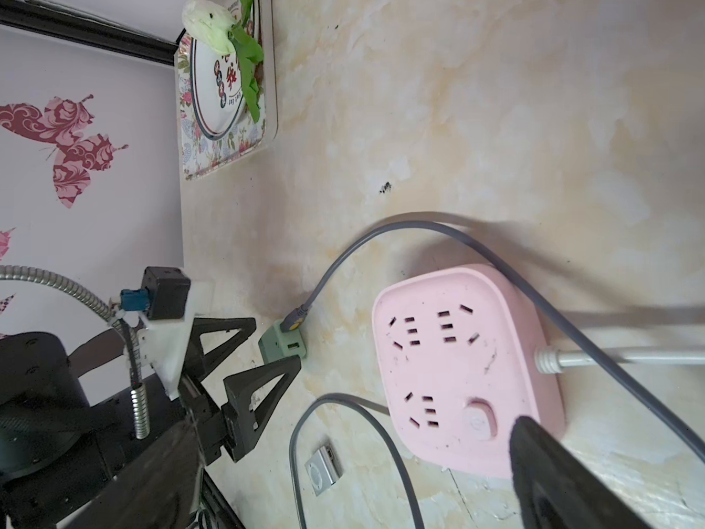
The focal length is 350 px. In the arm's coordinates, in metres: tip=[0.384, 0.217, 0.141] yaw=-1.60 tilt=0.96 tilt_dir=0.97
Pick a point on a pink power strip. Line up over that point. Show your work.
Pink power strip: pixel (459, 336)
Where the gripper would land: (529, 361)
Error right in the picture ~ -0.033 m
Error up in the picture ~ 0.004 m
Picture right, in the arm's axes = (cos(yaw), sin(yaw)) = (cos(-1.60), sin(-1.60)) = (-0.029, -1.000)
Picture up, in the arm's axes = (-sin(yaw), cos(yaw)) = (1.000, -0.029)
Move = error right * picture right + error up * picture up = -0.033 * (-0.029, -1.000) + 0.004 * (1.000, -0.029) = (0.005, 0.033) m
New position = tip + move = (0.384, 0.217) + (0.005, 0.033) = (0.389, 0.250) m
Length of the move = sqrt(0.005**2 + 0.033**2) = 0.033 m
Lined up before moving (within 0.02 m)? 0.033 >= 0.02, so no
